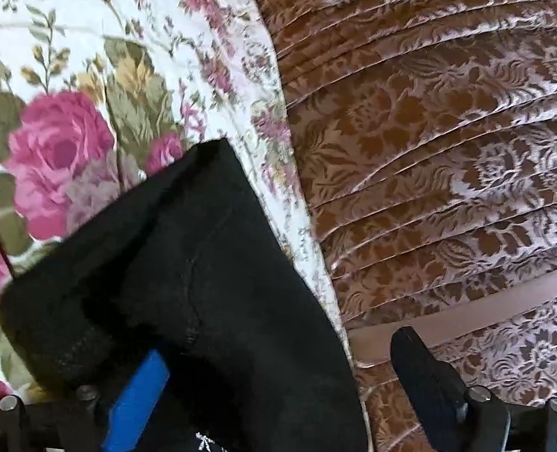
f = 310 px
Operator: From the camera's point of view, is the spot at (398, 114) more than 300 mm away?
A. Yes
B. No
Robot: A
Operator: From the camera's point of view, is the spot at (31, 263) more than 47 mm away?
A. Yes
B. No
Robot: A
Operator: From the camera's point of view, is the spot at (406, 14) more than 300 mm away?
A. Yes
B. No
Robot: A
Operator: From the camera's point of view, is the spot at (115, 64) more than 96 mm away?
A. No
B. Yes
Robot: B
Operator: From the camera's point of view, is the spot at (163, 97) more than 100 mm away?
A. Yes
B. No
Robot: A
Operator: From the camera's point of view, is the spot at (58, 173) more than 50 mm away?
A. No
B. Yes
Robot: B
